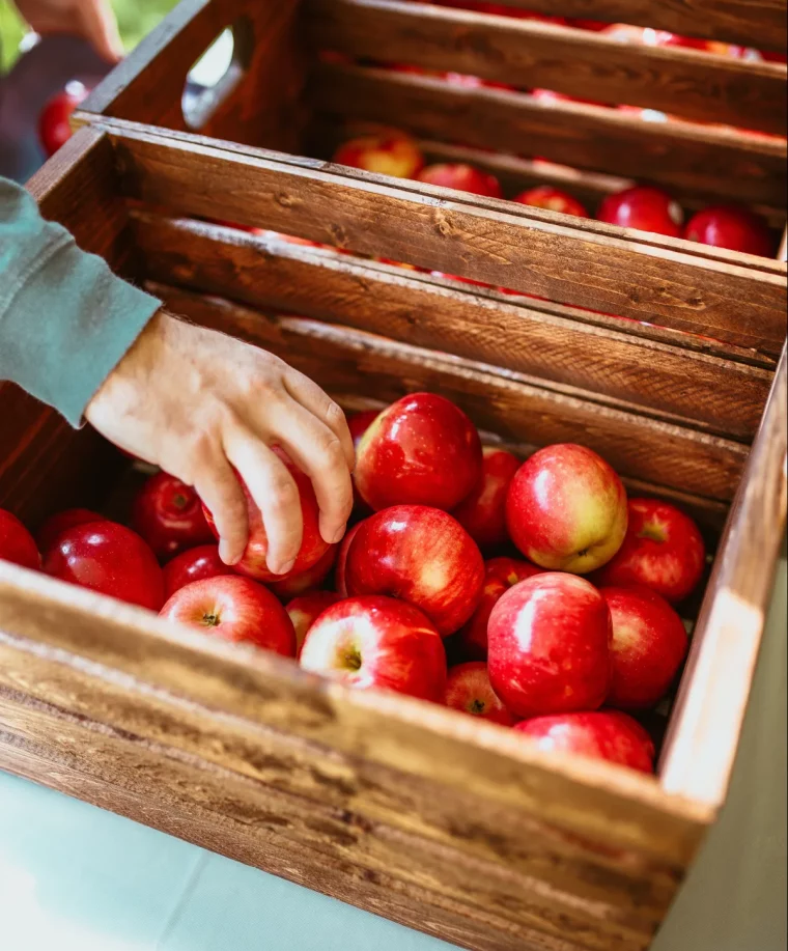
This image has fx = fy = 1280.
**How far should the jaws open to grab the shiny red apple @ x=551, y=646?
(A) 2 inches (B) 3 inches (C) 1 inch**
(B) 3 inches

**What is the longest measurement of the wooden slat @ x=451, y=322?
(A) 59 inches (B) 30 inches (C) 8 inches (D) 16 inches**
(D) 16 inches

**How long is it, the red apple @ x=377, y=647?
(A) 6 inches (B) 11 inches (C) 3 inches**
(C) 3 inches

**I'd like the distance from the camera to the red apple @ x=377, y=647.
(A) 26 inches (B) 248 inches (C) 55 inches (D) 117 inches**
(A) 26 inches

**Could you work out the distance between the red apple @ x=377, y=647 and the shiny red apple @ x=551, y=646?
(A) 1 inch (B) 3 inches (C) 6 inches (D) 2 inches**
(B) 3 inches

